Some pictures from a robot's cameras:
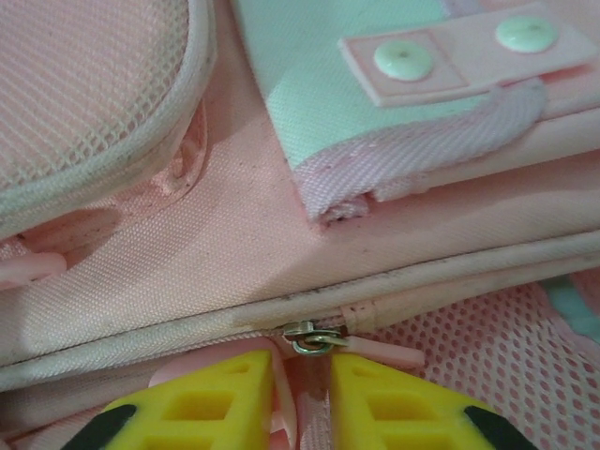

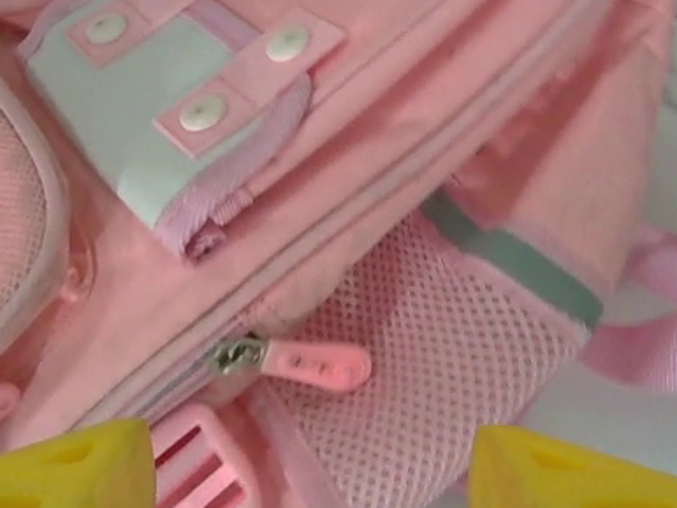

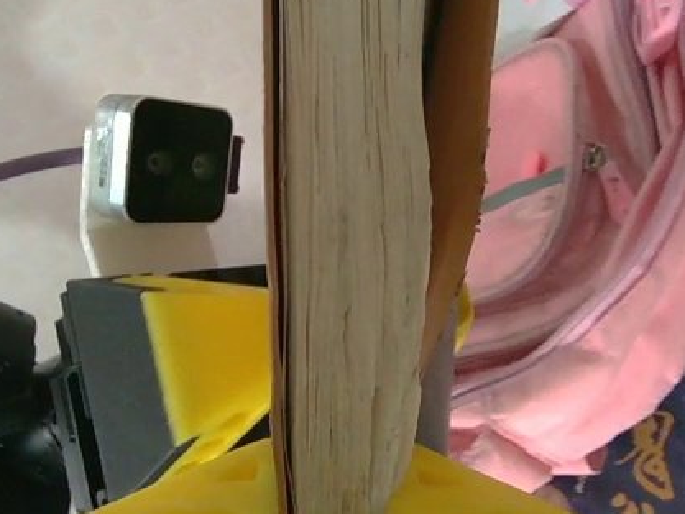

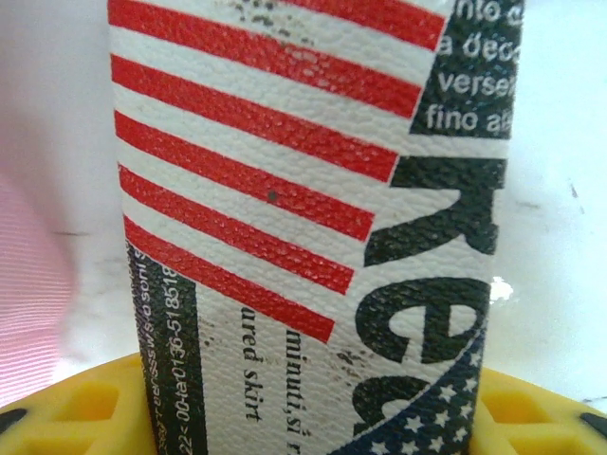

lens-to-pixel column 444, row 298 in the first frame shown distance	3.3 inches
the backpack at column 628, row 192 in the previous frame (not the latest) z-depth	11.6 inches
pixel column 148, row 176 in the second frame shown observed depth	7.5 inches
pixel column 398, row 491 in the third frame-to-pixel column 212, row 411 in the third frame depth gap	2.3 inches
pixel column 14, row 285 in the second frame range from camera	7.0 inches
